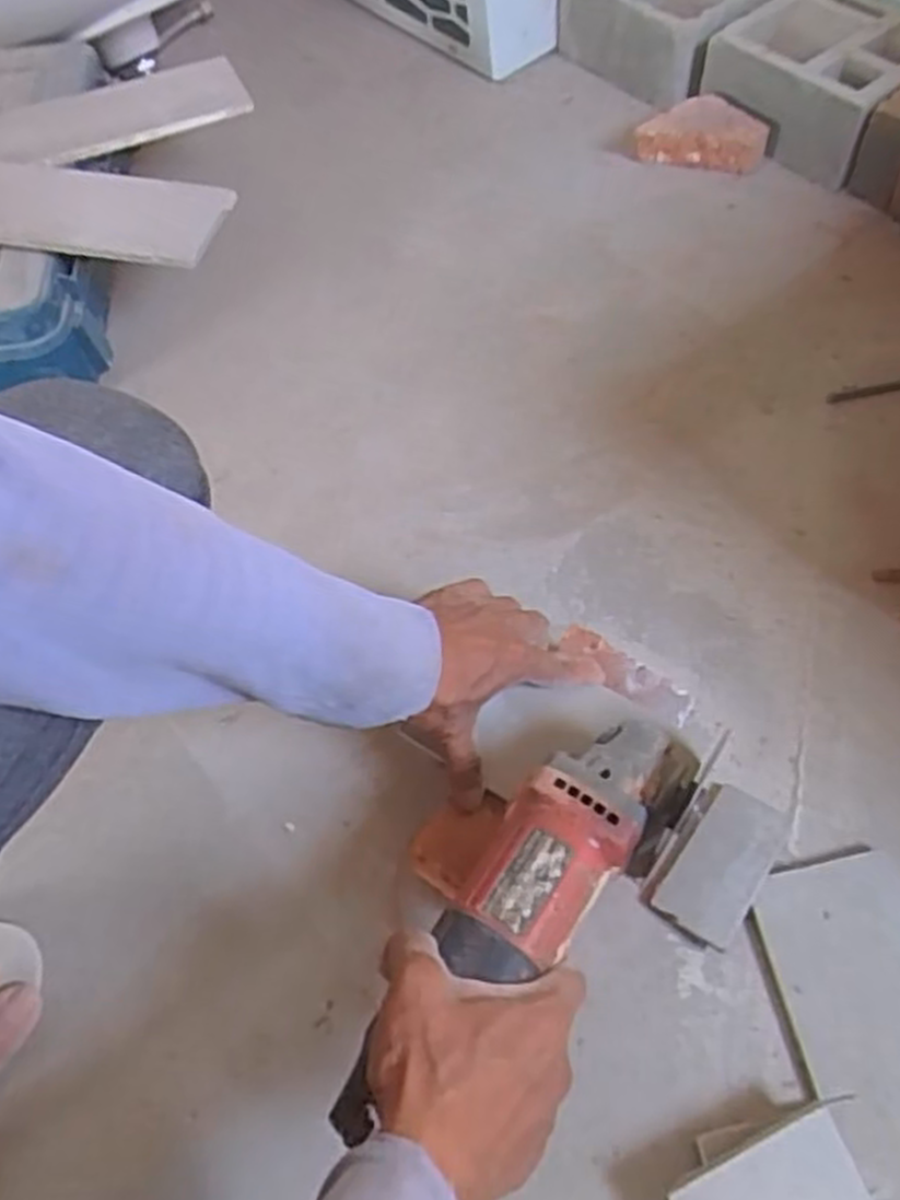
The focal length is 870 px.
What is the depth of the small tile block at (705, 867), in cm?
54.6
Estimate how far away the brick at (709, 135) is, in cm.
96.1
